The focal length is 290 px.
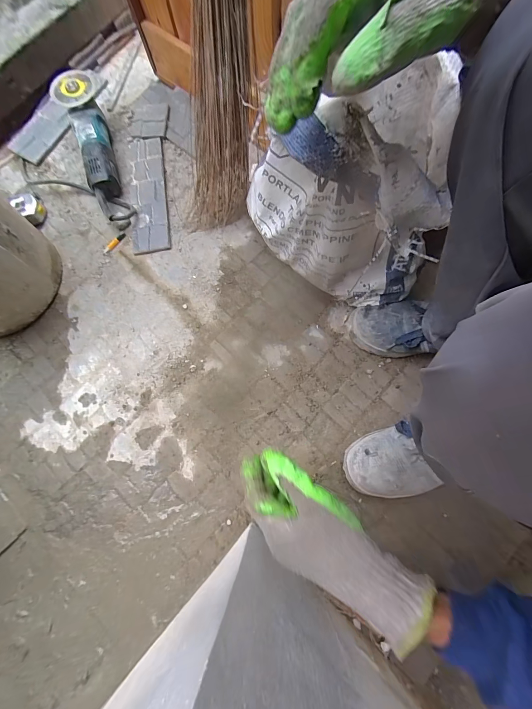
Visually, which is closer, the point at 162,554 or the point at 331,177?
the point at 331,177

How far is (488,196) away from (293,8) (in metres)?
0.199

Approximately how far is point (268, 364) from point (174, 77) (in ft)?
2.462

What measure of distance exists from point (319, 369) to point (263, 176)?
336mm

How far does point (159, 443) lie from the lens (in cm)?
51.6

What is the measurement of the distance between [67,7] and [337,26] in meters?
0.883

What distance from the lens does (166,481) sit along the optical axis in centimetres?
49.9

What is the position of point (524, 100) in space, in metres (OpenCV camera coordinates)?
(0.167, -0.165, 0.188)

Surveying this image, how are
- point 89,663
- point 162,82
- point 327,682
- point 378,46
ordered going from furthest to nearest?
point 162,82
point 89,663
point 327,682
point 378,46

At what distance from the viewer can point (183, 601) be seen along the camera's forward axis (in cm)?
44.6

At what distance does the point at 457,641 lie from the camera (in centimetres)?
21.5

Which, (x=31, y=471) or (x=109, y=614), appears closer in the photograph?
(x=109, y=614)

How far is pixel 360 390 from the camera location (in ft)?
1.728

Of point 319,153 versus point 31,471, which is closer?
point 319,153

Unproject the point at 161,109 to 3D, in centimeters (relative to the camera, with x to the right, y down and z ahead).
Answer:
(-24.9, -58.6, 69.3)

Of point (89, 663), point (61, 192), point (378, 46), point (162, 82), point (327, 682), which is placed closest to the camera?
point (378, 46)

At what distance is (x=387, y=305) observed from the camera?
505 mm

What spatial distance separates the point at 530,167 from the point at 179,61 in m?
0.780

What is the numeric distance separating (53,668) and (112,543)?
18.3 centimetres

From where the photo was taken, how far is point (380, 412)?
1.689ft

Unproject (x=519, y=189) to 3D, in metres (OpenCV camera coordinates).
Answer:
(0.198, -0.129, 0.227)

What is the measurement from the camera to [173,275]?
60.3 centimetres

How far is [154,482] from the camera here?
499 millimetres
